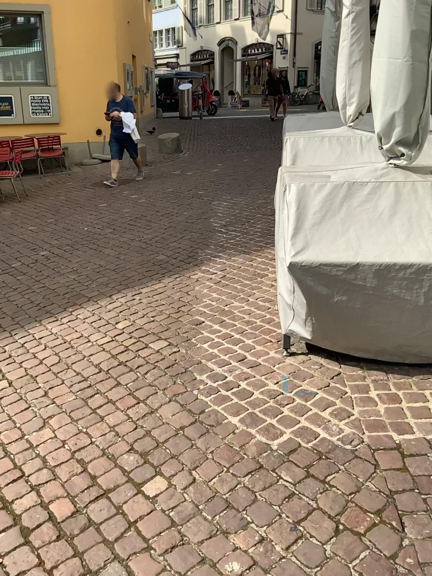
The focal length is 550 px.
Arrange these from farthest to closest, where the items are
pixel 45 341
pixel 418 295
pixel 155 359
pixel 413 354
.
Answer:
1. pixel 45 341
2. pixel 155 359
3. pixel 413 354
4. pixel 418 295

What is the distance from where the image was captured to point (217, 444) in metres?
2.30

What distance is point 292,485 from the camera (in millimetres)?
2040

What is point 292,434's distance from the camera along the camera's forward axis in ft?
7.62

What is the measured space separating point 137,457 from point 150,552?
507 mm

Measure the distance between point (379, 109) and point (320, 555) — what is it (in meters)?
2.16

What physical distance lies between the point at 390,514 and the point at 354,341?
106 cm

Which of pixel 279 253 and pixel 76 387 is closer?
pixel 279 253

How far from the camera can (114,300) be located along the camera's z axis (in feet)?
12.9

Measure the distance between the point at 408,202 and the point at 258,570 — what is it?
6.05 feet

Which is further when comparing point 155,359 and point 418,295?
point 155,359

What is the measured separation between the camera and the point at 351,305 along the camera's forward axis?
2.65 m

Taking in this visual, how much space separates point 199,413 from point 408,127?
184cm

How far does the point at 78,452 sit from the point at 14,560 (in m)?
0.55

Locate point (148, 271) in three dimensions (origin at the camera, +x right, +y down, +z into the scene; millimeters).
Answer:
(-555, -132, 4477)

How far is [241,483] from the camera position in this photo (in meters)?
2.08

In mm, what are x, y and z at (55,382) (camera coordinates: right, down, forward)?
(-852, 502, 2906)

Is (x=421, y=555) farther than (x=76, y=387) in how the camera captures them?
No

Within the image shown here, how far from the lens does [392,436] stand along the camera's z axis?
2.26m

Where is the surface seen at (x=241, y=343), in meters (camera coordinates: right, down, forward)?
(0.14, 0.32, 3.12)

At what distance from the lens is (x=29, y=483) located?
2.18 m

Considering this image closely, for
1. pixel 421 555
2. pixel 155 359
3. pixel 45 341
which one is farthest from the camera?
pixel 45 341

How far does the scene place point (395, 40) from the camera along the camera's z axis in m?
2.73
